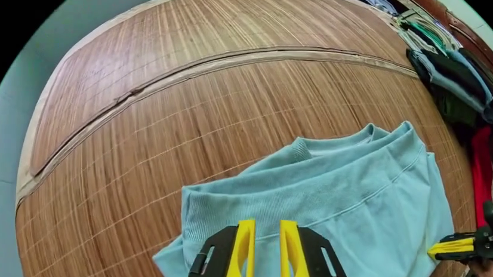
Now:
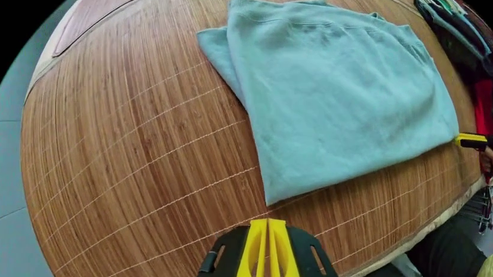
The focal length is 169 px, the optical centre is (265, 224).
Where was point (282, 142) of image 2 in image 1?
out of view
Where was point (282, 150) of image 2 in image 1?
out of view
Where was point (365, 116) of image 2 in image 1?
out of view
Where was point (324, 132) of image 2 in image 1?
out of view
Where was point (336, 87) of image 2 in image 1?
out of view
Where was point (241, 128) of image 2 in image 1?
out of view
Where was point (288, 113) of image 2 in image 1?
out of view
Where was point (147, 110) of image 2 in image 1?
out of view
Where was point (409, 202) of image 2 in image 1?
out of view
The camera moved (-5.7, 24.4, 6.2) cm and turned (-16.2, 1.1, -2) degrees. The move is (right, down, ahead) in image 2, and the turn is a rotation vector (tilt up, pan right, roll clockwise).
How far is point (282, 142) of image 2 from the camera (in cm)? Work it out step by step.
In image 1: out of view, so can't triangulate
Depth by eye ≈ 19.2 cm
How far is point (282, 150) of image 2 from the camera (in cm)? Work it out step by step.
In image 1: out of view, so can't triangulate
Depth by eye ≈ 19.3 cm
